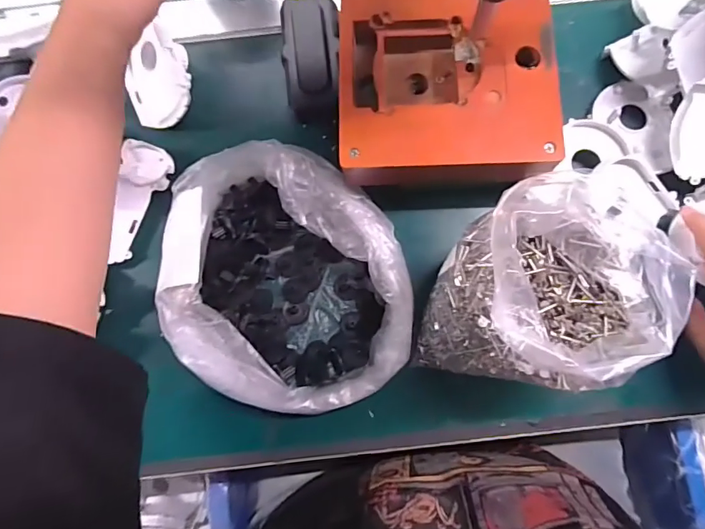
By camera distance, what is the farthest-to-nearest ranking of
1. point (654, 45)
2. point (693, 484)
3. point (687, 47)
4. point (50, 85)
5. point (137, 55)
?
point (693, 484) → point (137, 55) → point (654, 45) → point (687, 47) → point (50, 85)

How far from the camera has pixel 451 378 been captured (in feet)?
1.116

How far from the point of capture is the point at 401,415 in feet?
1.164

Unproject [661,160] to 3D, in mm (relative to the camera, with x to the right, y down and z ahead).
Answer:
(241, -81, 331)

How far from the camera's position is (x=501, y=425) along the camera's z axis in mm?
340

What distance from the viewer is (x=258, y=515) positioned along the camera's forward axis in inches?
20.61

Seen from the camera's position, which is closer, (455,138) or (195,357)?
(455,138)

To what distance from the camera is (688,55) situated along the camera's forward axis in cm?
29.1

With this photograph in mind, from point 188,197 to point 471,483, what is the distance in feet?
0.953

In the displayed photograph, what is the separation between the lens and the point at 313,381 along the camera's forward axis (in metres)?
0.348

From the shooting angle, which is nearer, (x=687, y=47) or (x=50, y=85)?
(x=50, y=85)

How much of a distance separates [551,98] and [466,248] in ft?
0.418

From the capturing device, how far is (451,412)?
0.344 metres

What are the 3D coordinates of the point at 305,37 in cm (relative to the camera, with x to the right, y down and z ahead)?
(-3.7, -18.6, 36.8)

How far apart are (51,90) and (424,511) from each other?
1.093 feet

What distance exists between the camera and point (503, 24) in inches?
11.89

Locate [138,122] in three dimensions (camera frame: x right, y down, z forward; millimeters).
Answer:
(-172, -118, 391)

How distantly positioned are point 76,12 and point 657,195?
1.313 ft

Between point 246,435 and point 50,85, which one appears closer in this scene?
point 50,85

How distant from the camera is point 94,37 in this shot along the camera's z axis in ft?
0.899

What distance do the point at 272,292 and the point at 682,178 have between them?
1.043 feet

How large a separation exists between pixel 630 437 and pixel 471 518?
0.343m

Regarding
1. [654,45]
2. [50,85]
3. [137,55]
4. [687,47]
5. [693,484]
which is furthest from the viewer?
[693,484]
